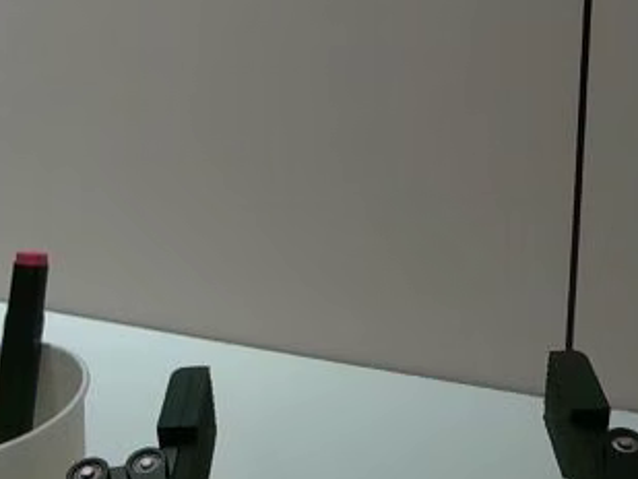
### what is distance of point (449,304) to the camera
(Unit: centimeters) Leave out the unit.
53.2

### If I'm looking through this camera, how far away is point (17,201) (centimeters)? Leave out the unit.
64.9

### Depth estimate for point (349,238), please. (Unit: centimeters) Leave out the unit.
54.3

